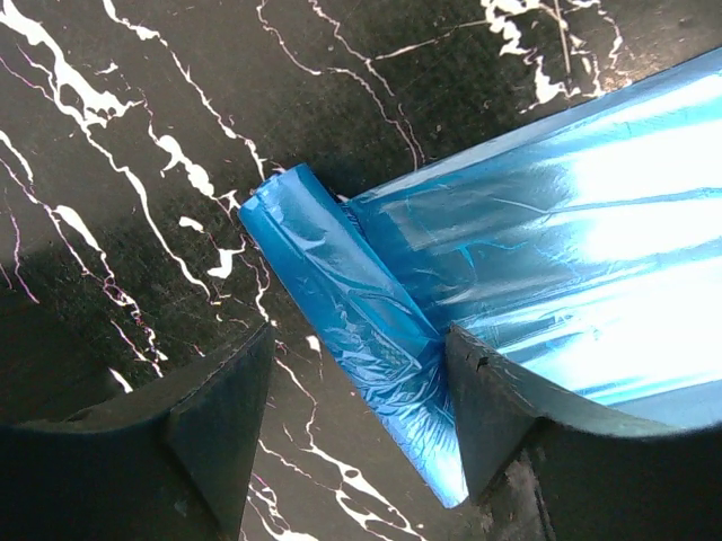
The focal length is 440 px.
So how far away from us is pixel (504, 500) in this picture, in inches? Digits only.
3.4
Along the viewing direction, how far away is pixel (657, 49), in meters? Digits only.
0.107
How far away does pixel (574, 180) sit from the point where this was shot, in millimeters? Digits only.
124
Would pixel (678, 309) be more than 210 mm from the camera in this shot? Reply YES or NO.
NO
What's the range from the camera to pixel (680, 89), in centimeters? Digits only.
10.9
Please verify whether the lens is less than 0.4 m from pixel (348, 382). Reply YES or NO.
YES
